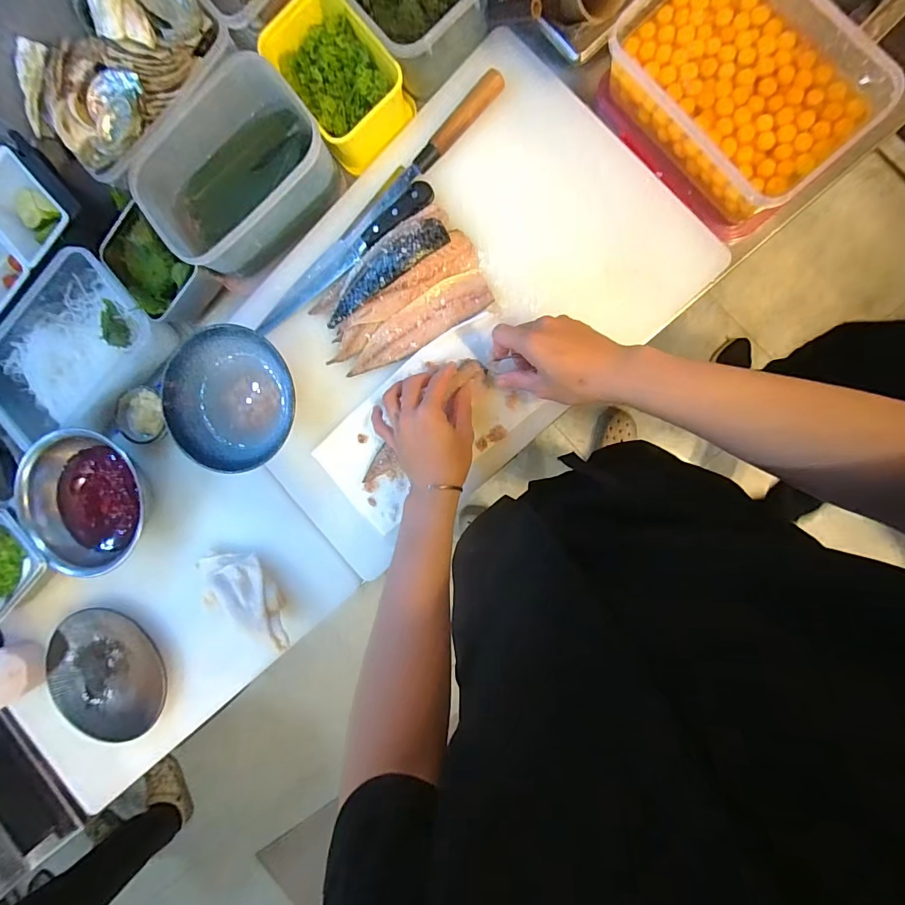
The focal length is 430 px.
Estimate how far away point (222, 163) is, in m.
0.498
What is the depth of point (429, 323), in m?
0.536
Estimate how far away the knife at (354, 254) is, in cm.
55.5
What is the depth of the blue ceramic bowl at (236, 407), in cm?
55.3
